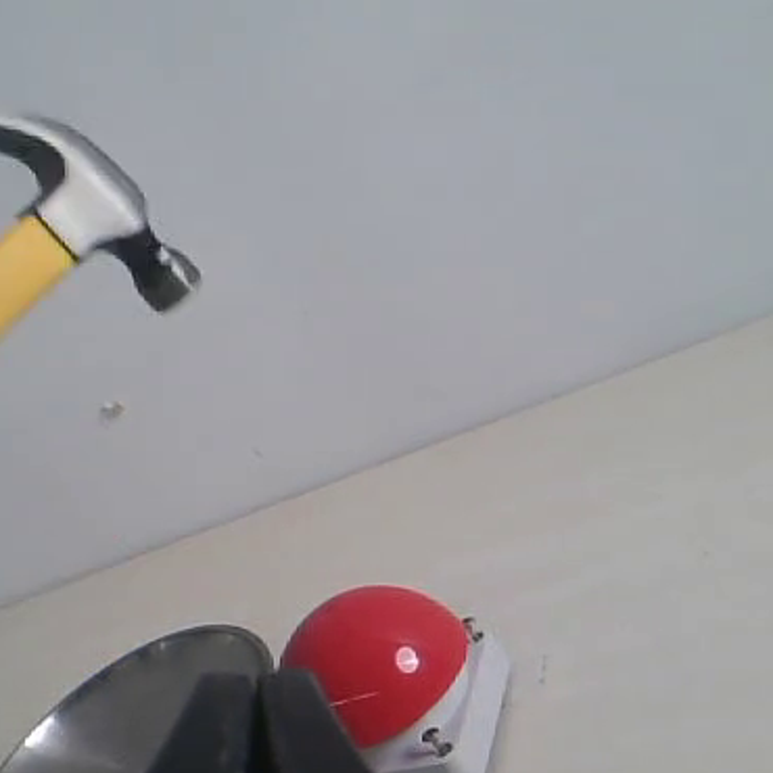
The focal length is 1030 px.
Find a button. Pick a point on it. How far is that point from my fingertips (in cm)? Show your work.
Where the fingertips would meet: pixel (256, 752), depth ≈ 12.0 cm
Button: pixel (379, 657), depth ≈ 42.2 cm
Forward = object depth − fingertip depth = 42.2 − 12.0 = 30.2 cm
Right of the fingertips ≈ 5.4 cm
Down from the fingertips ≈ 4.6 cm
Straight-line distance = √(forward² + right² + down²) = √(30.2² + 5.4² + 4.6²) = 31.0 cm
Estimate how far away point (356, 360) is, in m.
0.688
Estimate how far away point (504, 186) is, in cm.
60.4
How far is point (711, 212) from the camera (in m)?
0.588
